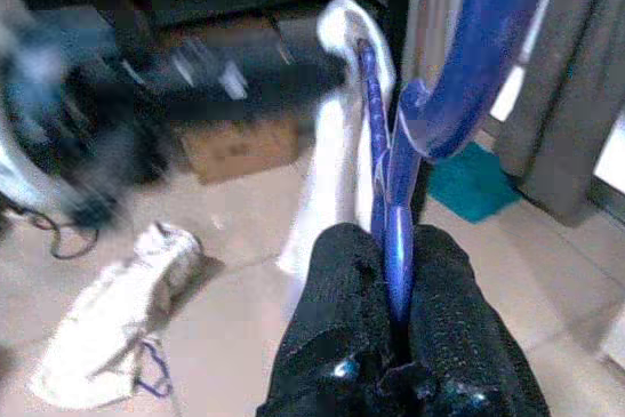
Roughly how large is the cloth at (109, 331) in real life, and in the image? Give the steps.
True size ≈ 46.8 cm
Edge pixels: (69, 408), (166, 224)
Size in pixels = √((166 - 69)² + (408 - 224)²) = 208 px
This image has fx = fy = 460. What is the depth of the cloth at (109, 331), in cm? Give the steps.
Distance from the camera = focal length · true size / size in pixels = 460 · 46.8 / 208 = 103.5 cm
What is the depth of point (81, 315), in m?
1.048
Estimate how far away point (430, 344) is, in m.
0.063
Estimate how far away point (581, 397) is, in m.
0.900
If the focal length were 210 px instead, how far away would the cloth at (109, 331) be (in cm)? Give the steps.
Distance from the camera = focal length · true size / size in pixels = 210 · 46.8 / 208 = 47.2 cm
